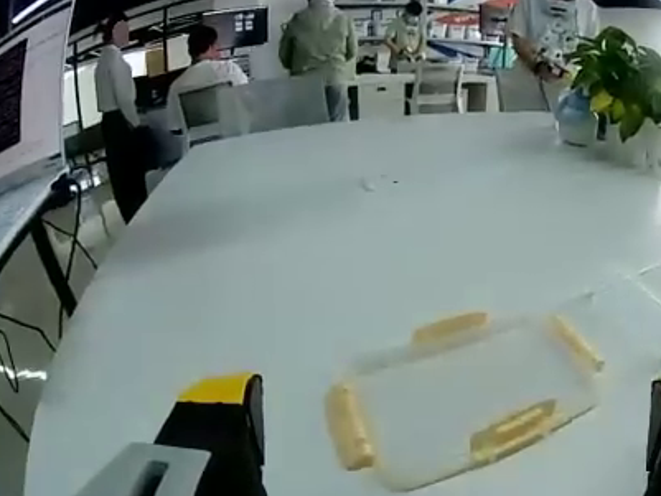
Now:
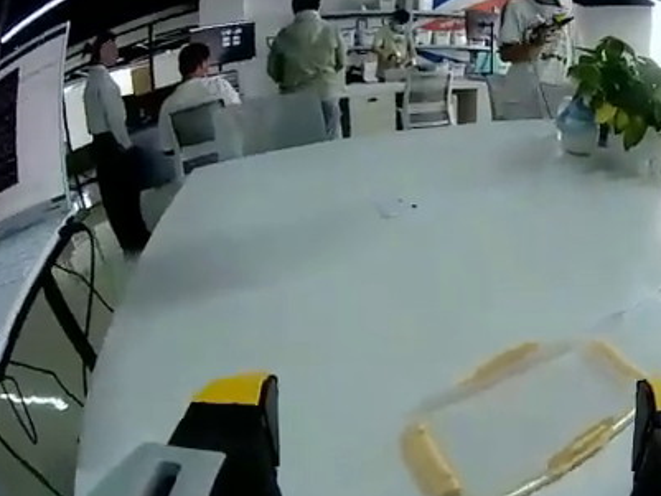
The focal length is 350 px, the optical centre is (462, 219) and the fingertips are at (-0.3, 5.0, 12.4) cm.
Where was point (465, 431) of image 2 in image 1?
[392, 397]
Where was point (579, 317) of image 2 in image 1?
[546, 296]
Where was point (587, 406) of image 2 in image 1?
[528, 387]
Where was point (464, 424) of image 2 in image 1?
[392, 389]
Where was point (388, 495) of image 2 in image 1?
[307, 456]
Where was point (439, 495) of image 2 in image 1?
[352, 461]
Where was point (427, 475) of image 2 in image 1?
[344, 438]
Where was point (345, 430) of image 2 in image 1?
[277, 385]
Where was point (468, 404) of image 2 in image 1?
[402, 370]
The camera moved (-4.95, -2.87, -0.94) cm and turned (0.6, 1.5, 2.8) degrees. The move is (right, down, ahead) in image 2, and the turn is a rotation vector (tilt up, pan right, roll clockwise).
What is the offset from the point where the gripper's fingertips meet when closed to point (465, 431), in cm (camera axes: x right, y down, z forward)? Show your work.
Same point in image 1: (392, 397)
Lens distortion: too large to triangulate
Depth by eye ≈ 23.0 cm
Right of the camera ≈ 0.2 cm
Down from the camera ≈ 16.1 cm
Offset = (right, down, depth) - fingertips = (0.2, 16.1, 23.0) - (-0.3, 5.0, 12.4) = (0.5, 11.1, 10.6) cm
Between the fingers? no
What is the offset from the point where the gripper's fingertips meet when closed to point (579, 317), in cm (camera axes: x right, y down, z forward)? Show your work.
Same point in image 1: (546, 296)
Lens distortion: too large to triangulate
Depth by eye ≈ 34.9 cm
Right of the camera ≈ 12.5 cm
Down from the camera ≈ 10.5 cm
Offset = (right, down, depth) - fingertips = (12.5, 10.5, 34.9) - (-0.3, 5.0, 12.4) = (12.8, 5.5, 22.5) cm
Between the fingers? no
